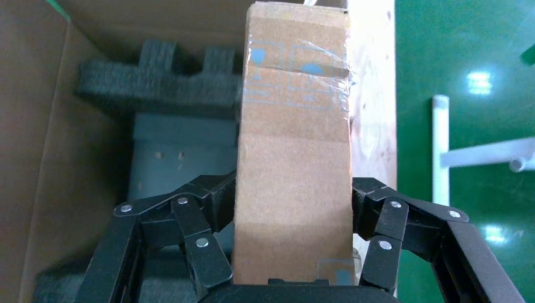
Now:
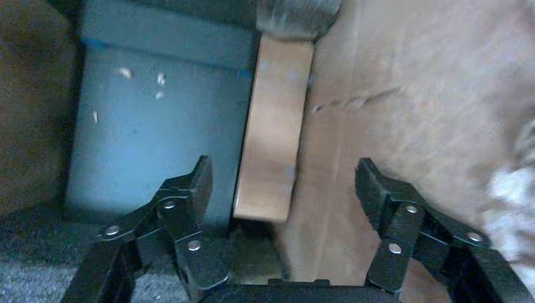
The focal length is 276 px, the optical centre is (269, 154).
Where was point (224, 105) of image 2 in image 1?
[222, 169]
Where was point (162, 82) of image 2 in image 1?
[181, 158]
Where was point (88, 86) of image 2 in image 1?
[135, 166]
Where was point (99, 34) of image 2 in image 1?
[141, 134]
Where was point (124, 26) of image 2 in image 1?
[156, 127]
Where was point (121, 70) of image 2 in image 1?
[155, 154]
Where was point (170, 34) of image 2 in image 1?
[184, 128]
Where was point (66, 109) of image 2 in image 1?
[122, 182]
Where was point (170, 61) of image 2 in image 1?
[185, 145]
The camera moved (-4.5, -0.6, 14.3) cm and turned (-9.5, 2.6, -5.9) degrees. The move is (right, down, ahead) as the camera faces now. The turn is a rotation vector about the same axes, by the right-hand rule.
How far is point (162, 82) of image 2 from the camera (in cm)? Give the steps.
Match in image 1: (181, 158)
Lens distortion: small
Without the rotation = (181, 158) rotated by (9.5, -2.6, 5.9) degrees = (168, 102)
Parallax in y = 102 − 82 = 20 px
Pixels from centre = 102 − 154 = -52 px
Depth = (focal length × move down − pixels from centre × move ahead) ÷ parallax = (276 × (-0.6) − (-52) × 14.3) ÷ 20 = (-165.6 − (-743.6)) ÷ 20 = 578 ÷ 20 = 28.9 cm
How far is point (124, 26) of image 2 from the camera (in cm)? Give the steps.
Match in image 1: (156, 127)
Lens distortion: small
Without the rotation = (156, 127) rotated by (9.5, -2.6, 5.9) degrees = (143, 66)
Parallax in y = 66 − 26 = 40 px
Pixels from centre = 66 − 154 = -88 px
Depth = (focal length × move down − pixels from centre × move ahead) ÷ parallax = (276 × (-0.6) − (-88) × 14.3) ÷ 40 = (-165.6 − (-1258.4)) ÷ 40 = 1092.8 ÷ 40 = 27.3 cm
